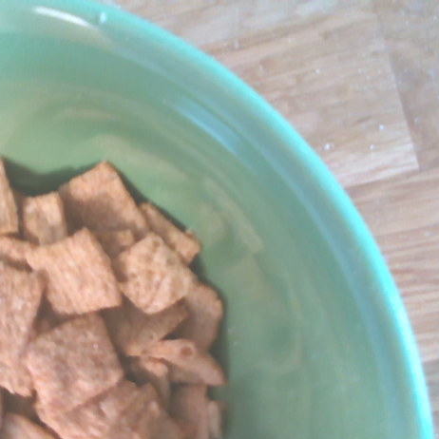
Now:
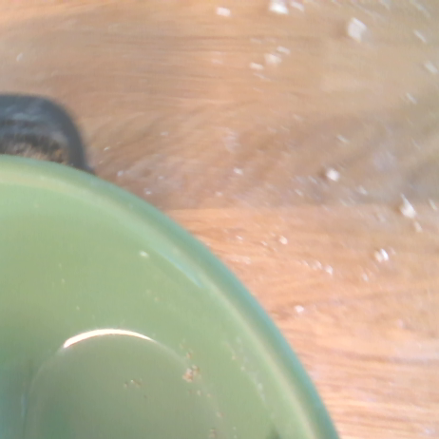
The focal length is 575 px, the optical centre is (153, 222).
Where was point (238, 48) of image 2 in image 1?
out of view
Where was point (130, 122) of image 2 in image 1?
out of view
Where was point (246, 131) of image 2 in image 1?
out of view
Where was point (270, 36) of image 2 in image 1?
out of view
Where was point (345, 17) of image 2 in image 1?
out of view
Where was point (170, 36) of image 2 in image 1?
out of view
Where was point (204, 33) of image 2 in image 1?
out of view
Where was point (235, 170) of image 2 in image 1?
out of view
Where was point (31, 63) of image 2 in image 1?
out of view
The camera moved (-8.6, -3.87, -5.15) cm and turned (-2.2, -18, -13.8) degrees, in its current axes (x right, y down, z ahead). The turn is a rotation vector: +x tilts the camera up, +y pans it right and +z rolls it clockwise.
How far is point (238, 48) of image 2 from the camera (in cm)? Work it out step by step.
In image 1: out of view, so can't triangulate
Depth by eye ≈ 26.0 cm
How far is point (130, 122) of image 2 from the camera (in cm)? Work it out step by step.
In image 1: out of view, so can't triangulate
Depth by eye ≈ 27.6 cm
